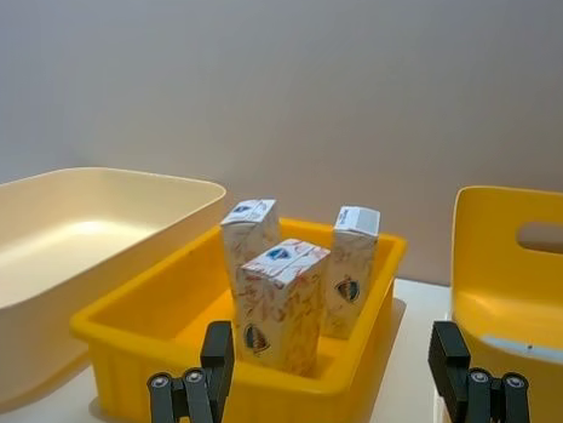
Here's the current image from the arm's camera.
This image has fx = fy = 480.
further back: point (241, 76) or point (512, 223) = Point (241, 76).
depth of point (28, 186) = 0.587 m.
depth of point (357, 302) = 0.381 m.
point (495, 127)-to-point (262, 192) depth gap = 0.118 m.
